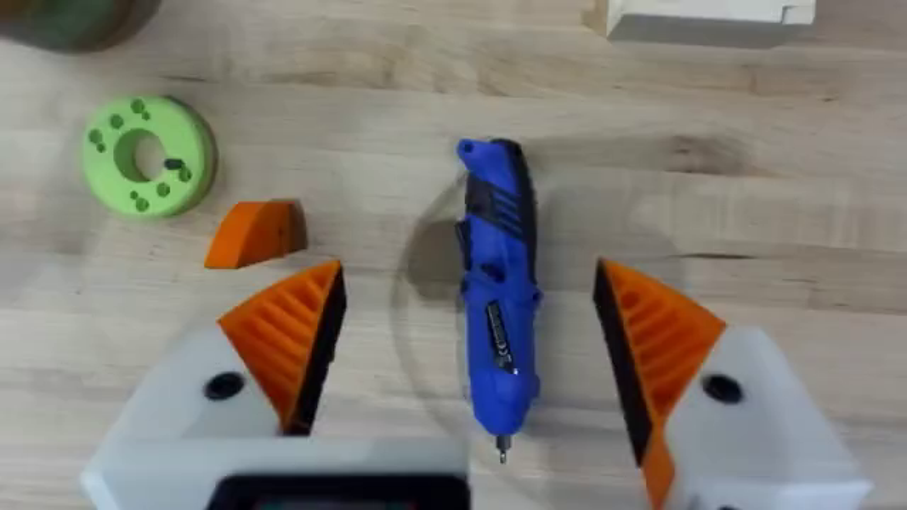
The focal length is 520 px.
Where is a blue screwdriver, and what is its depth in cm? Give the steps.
Location: (496, 228)
Edges: (492, 140), (508, 447)
Size in pixels = √((508 - 492)² + (447 - 140)²) = 307 px
Actual size ≈ 21.3 cm
Distance from the camera = focal length × actual size / size in pixels = 520 × 21.3 / 307 = 36.1 cm
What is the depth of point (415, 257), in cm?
38.2
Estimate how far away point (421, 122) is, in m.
0.37
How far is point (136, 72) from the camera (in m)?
0.38
